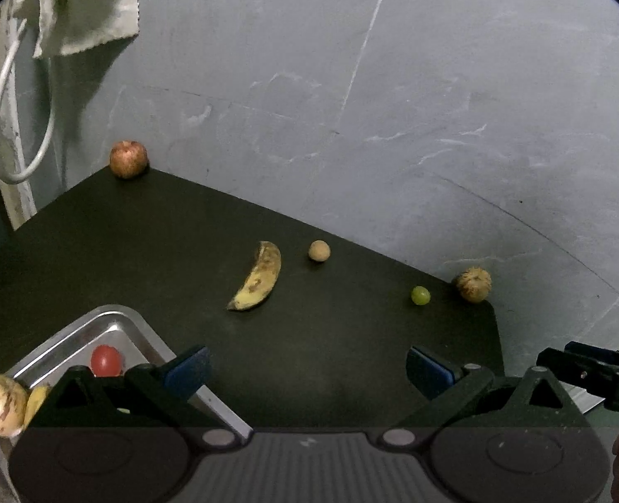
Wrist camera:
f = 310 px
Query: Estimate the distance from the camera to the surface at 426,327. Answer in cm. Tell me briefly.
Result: Approximately 36.0 centimetres.
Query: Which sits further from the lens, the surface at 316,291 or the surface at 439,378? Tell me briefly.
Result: Looks like the surface at 316,291.
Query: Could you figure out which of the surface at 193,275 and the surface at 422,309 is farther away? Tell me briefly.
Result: It's the surface at 422,309.
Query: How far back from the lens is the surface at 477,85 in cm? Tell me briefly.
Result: About 28.0 centimetres.
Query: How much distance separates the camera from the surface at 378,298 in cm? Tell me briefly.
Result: Somewhere near 37.7 centimetres.
